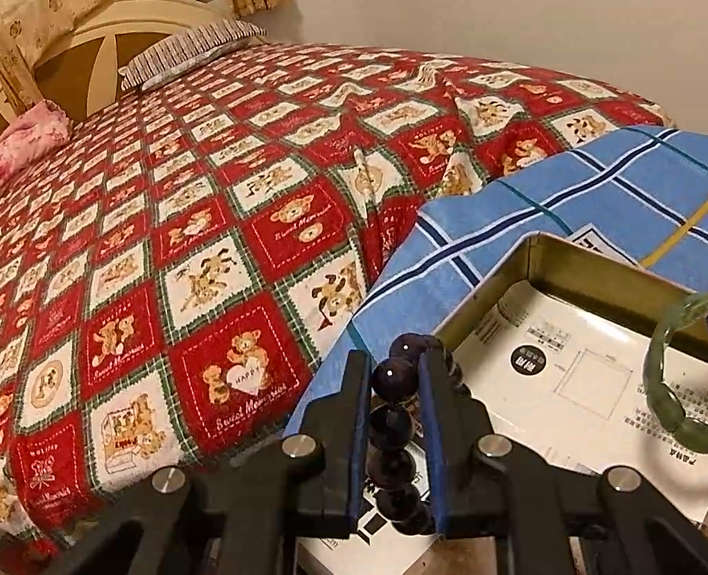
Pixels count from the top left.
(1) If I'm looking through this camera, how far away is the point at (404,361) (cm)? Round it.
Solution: 12 centimeters
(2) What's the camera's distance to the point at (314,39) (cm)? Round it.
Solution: 202 centimeters
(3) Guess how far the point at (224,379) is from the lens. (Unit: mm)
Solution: 277 millimeters
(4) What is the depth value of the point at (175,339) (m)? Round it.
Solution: 0.31 meters
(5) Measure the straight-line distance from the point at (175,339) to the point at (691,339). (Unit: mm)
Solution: 339 millimeters
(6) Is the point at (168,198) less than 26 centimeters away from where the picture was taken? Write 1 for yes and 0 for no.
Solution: 0
